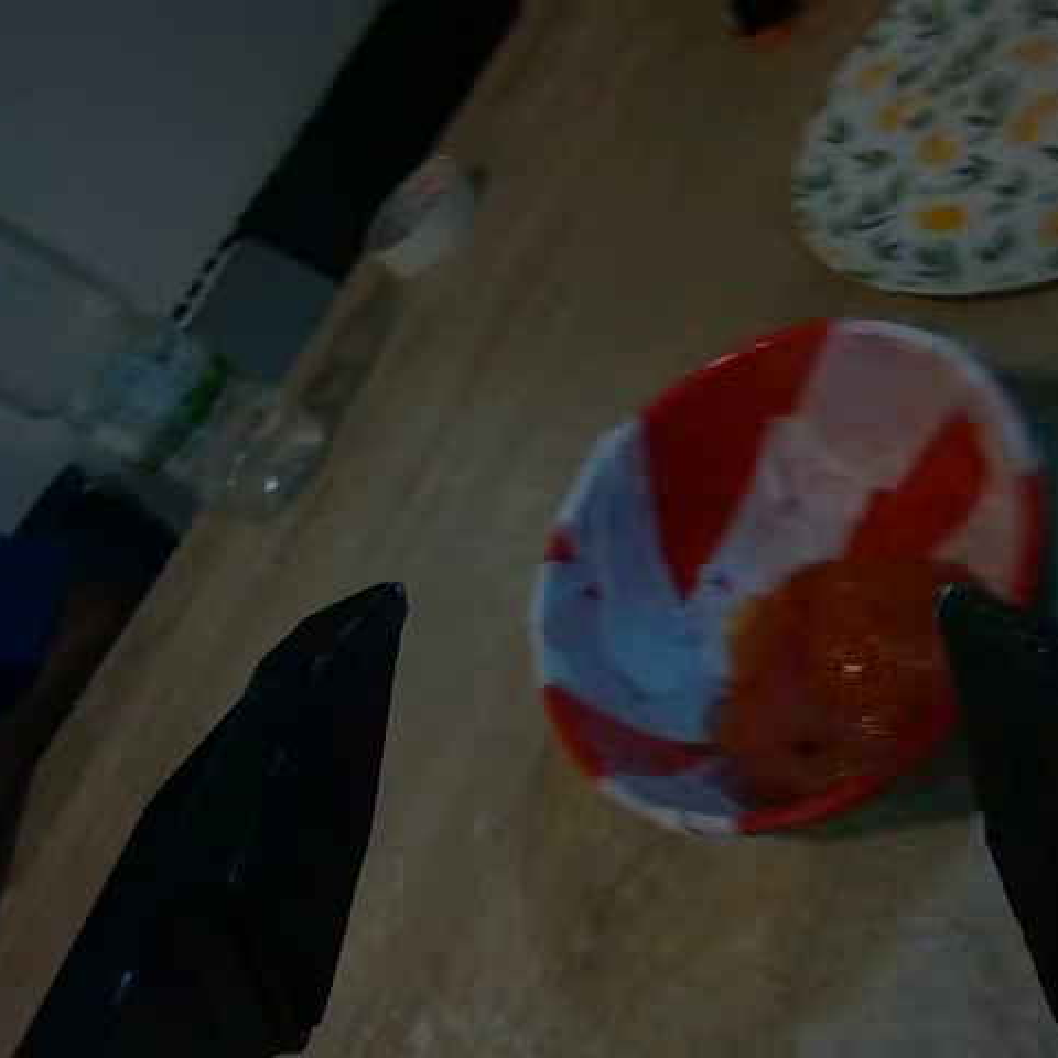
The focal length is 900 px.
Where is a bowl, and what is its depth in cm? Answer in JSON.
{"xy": [843, 439], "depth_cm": 23.6}
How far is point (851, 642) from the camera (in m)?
0.196
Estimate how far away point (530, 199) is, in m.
0.513
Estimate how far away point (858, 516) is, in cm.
24.5
